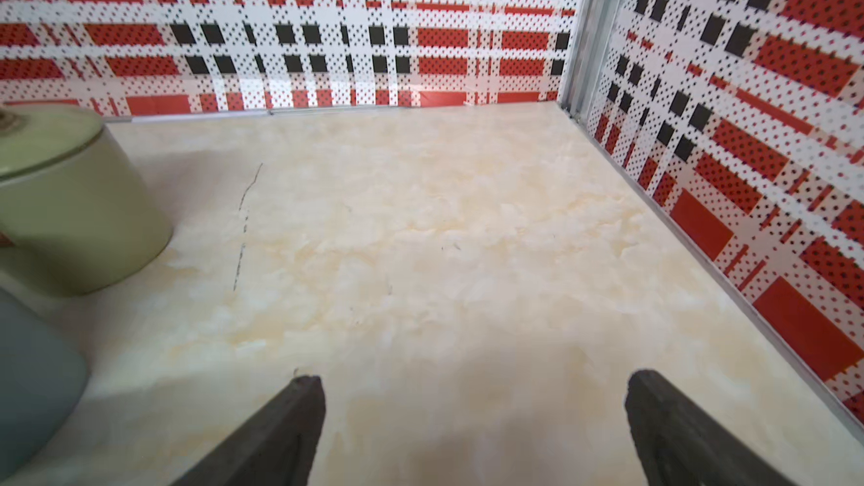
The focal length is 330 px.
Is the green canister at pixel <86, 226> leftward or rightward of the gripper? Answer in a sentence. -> Relative to the end effector, the green canister at pixel <86, 226> falls on the left.
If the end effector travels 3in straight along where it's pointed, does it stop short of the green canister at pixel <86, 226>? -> yes
